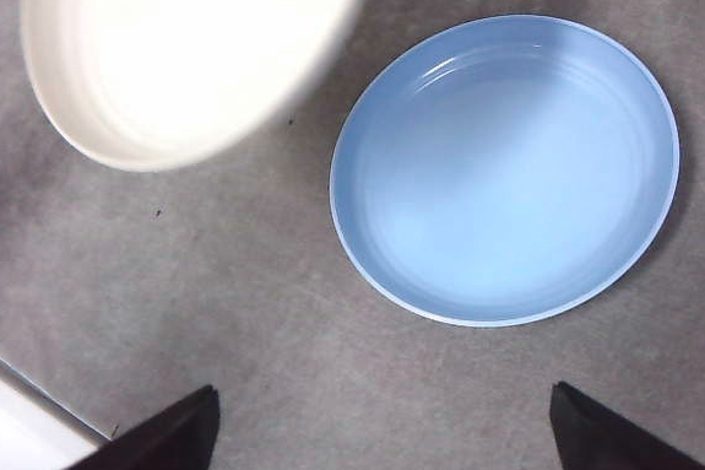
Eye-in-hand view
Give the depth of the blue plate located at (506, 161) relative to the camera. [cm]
35
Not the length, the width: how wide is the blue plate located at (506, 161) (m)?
0.20
